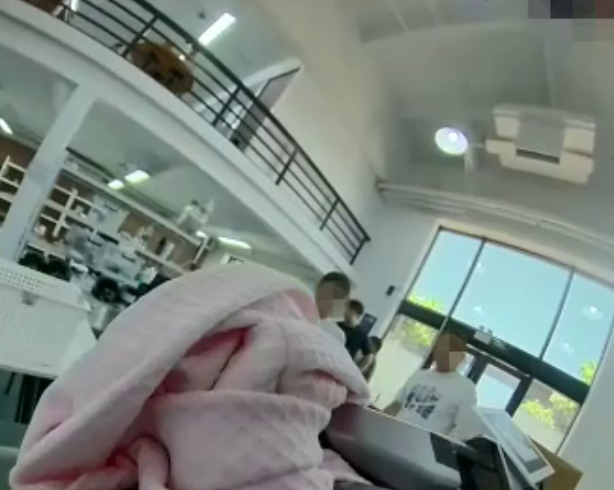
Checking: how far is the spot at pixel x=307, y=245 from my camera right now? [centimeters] about 473.7 centimeters
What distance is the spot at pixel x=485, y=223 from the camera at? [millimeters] about 5093 millimeters
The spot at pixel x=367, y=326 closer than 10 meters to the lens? yes
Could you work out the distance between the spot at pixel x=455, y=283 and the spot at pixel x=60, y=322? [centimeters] about 563.3 centimeters
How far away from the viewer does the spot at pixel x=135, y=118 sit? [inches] about 105.3 inches
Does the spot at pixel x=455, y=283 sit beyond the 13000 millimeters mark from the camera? no
